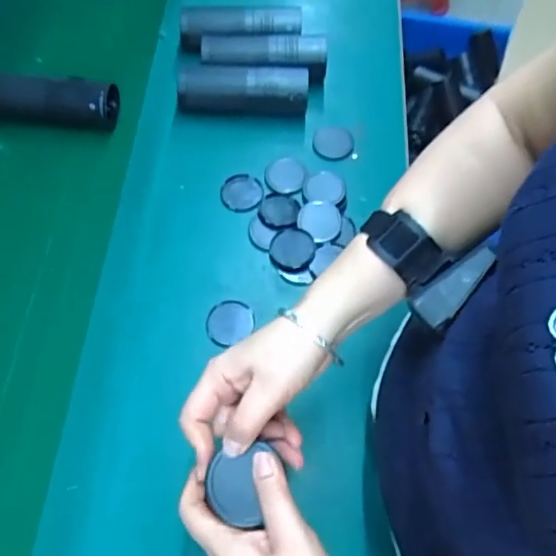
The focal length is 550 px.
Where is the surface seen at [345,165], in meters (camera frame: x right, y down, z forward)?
(0.084, -0.140, 0.678)

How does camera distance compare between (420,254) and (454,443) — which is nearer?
(454,443)

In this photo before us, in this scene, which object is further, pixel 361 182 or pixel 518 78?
pixel 361 182

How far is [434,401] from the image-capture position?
33.1 centimetres

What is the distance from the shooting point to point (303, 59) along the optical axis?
2.256 feet

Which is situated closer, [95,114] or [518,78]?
[518,78]

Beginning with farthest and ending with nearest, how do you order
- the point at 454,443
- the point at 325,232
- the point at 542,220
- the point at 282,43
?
the point at 282,43 > the point at 325,232 > the point at 454,443 > the point at 542,220

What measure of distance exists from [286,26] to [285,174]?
0.21 metres

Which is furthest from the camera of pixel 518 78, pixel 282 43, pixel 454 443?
pixel 282 43

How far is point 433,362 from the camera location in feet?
1.17

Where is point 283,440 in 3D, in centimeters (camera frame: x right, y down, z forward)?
(0.4, 11.5, 39.6)

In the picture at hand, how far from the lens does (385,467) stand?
0.42 metres

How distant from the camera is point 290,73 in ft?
2.20

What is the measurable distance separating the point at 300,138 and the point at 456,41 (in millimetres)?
884

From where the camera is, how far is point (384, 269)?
38.3 centimetres

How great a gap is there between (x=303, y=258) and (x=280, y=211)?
0.227ft

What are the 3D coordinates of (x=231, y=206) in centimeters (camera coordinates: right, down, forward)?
(-5.4, -8.5, 64.1)

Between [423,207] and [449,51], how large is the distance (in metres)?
1.15

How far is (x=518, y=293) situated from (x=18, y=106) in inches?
25.47

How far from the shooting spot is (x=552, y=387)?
190 millimetres

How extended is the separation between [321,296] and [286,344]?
0.04 metres

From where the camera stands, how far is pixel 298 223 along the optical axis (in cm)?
62.8

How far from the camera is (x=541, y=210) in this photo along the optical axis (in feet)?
0.70
